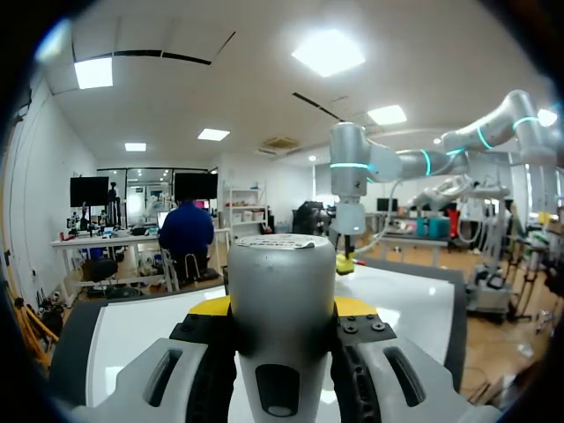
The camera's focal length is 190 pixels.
Need to know the nearer one: the spot at (x=403, y=78) or the grey probe seen at (x=282, y=308).
Answer: Looking at the spot at (x=403, y=78) and the grey probe seen at (x=282, y=308), what sits nearer the lens is the grey probe seen at (x=282, y=308).
Along the viewing direction, how far away is the spot at (x=323, y=87)?
Answer: In camera coordinates, the spot at (x=323, y=87) has a depth of 2.09 meters.
Depth check: is the spot at (x=320, y=104) in front of the spot at (x=324, y=158) from the camera's point of view?
Answer: Yes.
Estimate the true distance between the grey probe seen at (x=282, y=308) and the spot at (x=320, y=104).
Answer: distance from the grey probe seen at (x=282, y=308) to the spot at (x=320, y=104) is roughly 3.16 meters
Please tell me the depth of the spot at (x=322, y=354) as seen from the camera.
Answer: The camera is separated from the spot at (x=322, y=354) by 0.08 meters.
